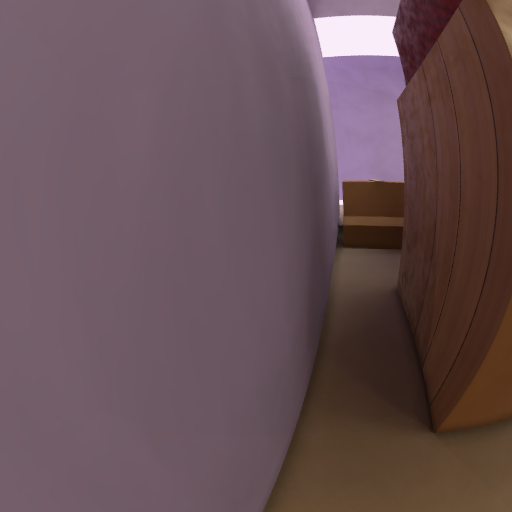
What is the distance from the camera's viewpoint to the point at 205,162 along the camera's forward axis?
8.2cm

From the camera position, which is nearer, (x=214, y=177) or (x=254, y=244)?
(x=214, y=177)

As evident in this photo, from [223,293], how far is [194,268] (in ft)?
0.080

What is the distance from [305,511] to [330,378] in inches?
11.92

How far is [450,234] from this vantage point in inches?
13.09

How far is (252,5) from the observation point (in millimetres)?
110

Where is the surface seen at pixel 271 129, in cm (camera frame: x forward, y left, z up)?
(15.6, -1.2, 9.6)

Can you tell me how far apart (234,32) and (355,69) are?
442.8 centimetres

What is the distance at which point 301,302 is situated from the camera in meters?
0.281

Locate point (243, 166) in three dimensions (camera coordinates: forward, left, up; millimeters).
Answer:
(114, 7, 47)

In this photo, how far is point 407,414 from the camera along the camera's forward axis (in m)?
0.305

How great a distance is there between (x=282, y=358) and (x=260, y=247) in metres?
0.124

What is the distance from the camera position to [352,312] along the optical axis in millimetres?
682

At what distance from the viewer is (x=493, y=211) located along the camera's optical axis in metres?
0.185

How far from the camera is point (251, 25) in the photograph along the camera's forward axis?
0.366ft

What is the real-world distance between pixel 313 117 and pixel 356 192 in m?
1.239

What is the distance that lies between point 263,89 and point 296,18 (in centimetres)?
49.0

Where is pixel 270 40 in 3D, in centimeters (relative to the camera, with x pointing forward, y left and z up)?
(15.2, -1.4, 20.8)

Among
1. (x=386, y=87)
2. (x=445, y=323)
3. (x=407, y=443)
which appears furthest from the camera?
(x=386, y=87)

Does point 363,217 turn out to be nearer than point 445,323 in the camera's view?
No

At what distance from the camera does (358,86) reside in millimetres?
2884

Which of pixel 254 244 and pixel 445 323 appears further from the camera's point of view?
pixel 445 323

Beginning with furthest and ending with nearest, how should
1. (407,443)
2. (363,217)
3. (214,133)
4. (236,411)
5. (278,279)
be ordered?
1. (363,217)
2. (407,443)
3. (278,279)
4. (236,411)
5. (214,133)
